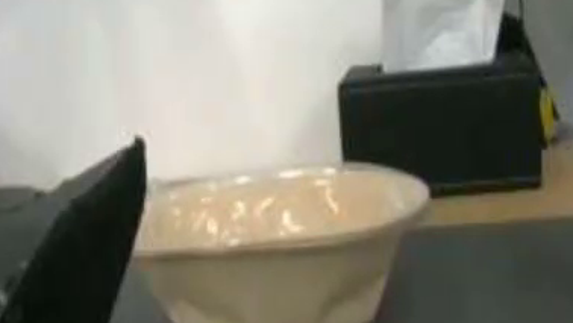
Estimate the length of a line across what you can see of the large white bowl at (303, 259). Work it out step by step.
Actual span ≈ 15.5 cm
Edges: (146, 278), (396, 249)
Span in the image = √((396 - 146)² + (278 - 249)²) = 252 px
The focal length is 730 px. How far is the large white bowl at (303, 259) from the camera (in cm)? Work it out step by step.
Distance from the camera = focal length · actual span / span in the image = 730 · 15.5 / 252 = 44.9 cm
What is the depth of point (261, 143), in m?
0.916
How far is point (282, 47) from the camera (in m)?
0.895
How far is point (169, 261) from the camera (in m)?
0.438
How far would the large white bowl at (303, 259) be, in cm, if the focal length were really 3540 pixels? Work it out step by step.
Distance from the camera = focal length · actual span / span in the image = 3540 · 15.5 / 252 = 217.7 cm
